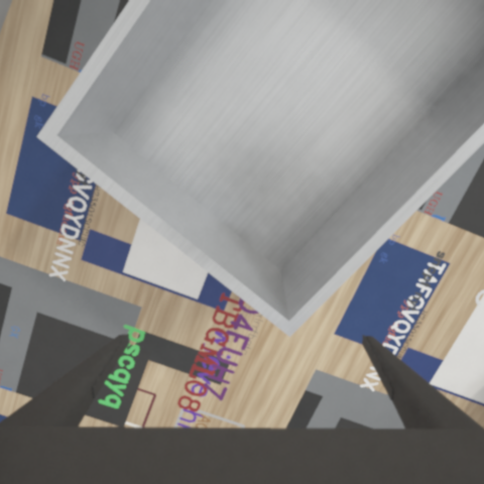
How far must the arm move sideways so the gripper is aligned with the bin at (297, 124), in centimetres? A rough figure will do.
3 centimetres right

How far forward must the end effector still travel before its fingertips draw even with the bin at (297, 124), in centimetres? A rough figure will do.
14 centimetres

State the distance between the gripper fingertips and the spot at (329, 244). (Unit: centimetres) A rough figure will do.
11 centimetres

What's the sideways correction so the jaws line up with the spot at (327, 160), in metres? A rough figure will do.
0.05 metres right

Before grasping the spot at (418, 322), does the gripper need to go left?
no

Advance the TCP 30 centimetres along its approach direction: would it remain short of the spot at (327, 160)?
no

